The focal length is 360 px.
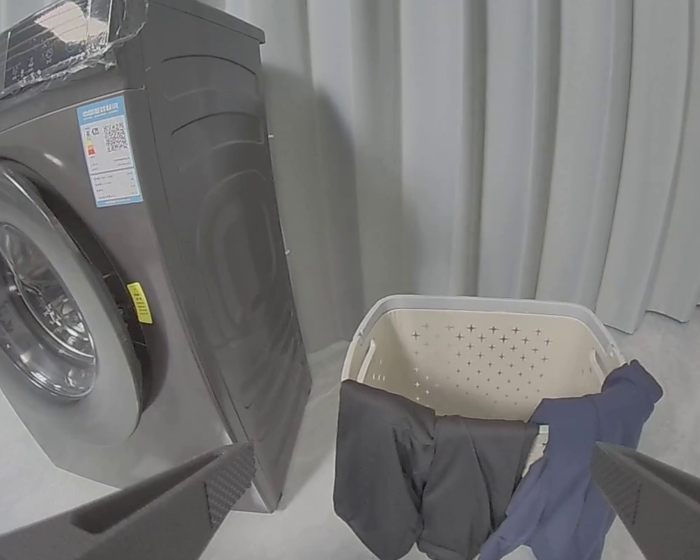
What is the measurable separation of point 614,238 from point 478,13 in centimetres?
70.6

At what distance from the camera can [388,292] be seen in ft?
3.193

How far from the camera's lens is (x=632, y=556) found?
0.407m

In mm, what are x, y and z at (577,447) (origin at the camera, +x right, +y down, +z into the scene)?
(239, 187, 325)

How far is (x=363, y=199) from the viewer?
2.712 ft

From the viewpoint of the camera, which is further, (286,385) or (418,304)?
(286,385)

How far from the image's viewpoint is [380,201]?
85.9 cm

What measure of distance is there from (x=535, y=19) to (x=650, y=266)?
2.398 ft

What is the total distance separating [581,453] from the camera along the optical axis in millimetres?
326

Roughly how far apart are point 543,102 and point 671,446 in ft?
2.762

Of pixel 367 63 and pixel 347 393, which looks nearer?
pixel 347 393

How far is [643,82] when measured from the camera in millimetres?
652

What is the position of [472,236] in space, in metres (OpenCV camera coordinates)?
(0.307, -0.110, 0.875)

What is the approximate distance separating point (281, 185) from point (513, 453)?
707mm

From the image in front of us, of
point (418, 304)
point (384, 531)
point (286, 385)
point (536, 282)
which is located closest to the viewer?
point (384, 531)

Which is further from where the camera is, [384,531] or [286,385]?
[286,385]

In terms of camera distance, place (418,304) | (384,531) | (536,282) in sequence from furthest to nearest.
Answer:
(536,282), (418,304), (384,531)

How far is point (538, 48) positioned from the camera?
2.054ft

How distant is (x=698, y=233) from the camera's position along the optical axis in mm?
775

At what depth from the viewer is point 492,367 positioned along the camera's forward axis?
0.631 metres

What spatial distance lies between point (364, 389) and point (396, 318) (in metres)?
0.231

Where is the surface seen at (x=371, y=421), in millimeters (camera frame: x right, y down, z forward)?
(22, 162, 402)

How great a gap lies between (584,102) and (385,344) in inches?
28.86
